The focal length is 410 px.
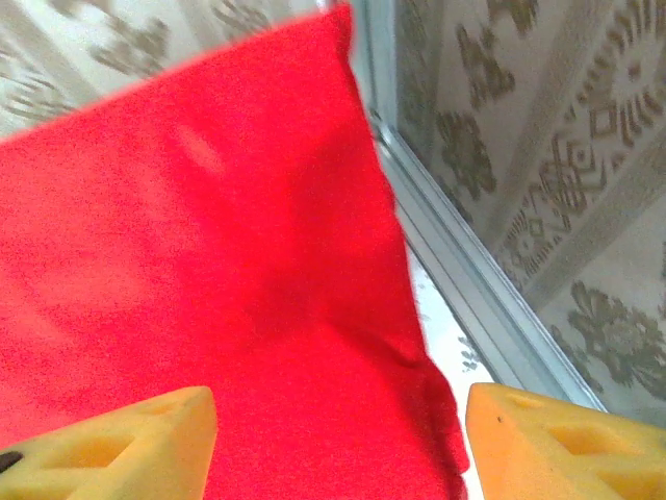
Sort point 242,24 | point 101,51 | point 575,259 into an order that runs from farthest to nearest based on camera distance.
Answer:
point 242,24
point 101,51
point 575,259

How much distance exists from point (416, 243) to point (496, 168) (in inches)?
2.93

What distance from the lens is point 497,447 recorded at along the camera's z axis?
0.078 m

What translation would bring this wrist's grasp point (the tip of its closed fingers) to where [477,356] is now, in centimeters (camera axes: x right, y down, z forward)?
(8.2, 2.8, 14.6)

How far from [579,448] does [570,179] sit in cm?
14.0

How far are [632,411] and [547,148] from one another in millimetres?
162

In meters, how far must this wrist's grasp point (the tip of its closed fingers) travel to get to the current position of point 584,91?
0.142

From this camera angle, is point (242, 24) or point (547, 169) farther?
point (242, 24)

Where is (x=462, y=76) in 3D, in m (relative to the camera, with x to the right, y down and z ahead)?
(0.072, -0.098, 0.228)

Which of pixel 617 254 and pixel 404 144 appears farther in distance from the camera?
pixel 404 144

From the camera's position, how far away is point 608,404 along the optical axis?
248 millimetres

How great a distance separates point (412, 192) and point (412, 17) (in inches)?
4.77

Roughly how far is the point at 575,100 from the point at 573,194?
4.6 cm

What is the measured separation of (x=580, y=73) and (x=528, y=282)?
153 mm

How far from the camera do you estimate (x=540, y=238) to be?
22.9 centimetres

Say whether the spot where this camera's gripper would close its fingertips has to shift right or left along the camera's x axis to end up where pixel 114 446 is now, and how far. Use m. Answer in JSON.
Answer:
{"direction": "left", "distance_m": 0.040}

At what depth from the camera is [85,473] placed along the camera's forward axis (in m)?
0.058

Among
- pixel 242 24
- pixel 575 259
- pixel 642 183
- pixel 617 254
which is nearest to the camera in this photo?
pixel 642 183

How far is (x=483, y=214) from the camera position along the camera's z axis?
11.19 inches

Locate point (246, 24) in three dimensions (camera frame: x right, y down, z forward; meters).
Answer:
(-0.060, -0.151, 0.271)

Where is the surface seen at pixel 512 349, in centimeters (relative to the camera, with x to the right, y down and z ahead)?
(10.7, 6.0, 24.4)

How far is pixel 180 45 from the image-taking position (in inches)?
10.31

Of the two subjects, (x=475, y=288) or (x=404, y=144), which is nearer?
(x=475, y=288)

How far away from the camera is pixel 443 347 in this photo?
0.797ft

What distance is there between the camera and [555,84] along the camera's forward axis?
0.529 ft

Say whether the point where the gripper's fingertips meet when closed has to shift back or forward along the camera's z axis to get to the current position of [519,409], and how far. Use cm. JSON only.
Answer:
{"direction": "back", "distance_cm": 1.8}

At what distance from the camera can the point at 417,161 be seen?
34.1cm
